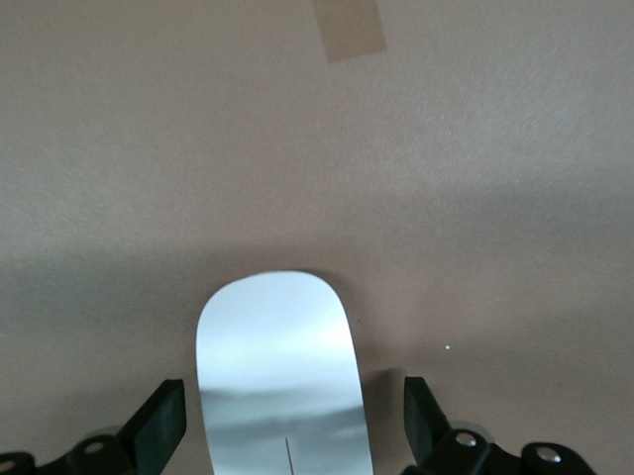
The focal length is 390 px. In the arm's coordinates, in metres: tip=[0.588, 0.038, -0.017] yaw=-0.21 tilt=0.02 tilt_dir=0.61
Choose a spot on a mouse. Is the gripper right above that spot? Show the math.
Mouse: at (278, 375)
Where the gripper would land: (296, 386)
Offset right in the image ≈ -0.005 m
Offset up in the image ≈ 0.014 m
Image right, in the arm's axes = (cos(yaw), sin(yaw)) = (cos(-0.21), sin(-0.21)) = (0.978, -0.208)
Image up, in the arm's axes = (-sin(yaw), cos(yaw)) = (0.208, 0.978)
Move = offset right · image right + offset up · image up = -0.005 · (0.978, -0.208) + 0.014 · (0.208, 0.978) = (-0.002, 0.015) m
Goal = tip + move = (0.588, 0.038) + (-0.002, 0.015) = (0.586, 0.053) m
Distance to move = √((-0.002)² + 0.015²) = 0.015 m
Lined up (within 0.02 m)? 0.015 < 0.02, so yes
